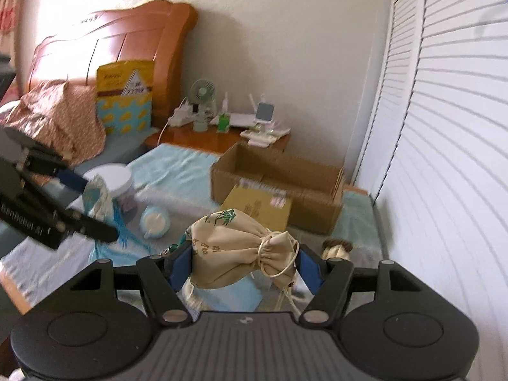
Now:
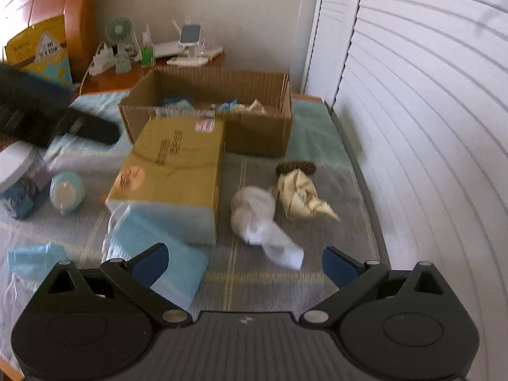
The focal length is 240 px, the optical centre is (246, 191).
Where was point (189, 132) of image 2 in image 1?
[266, 204]
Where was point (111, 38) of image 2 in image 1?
[194, 97]
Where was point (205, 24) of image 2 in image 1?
[277, 104]
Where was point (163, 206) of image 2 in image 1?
hidden
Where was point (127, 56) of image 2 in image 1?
[206, 118]
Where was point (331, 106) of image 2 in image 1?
[375, 199]
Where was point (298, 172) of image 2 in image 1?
[339, 247]
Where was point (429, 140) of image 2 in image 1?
[438, 230]
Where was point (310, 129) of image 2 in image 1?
[354, 216]
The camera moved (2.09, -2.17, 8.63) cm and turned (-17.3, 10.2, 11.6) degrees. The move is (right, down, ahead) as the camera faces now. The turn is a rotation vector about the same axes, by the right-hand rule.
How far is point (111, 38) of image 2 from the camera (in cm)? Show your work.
In image 1: (194, 97)
Lens distortion: too large to triangulate
Estimated depth ≈ 59.0 cm
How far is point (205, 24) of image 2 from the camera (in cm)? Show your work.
In image 1: (277, 104)
Lens distortion: too large to triangulate
Estimated depth ≈ 75.9 cm
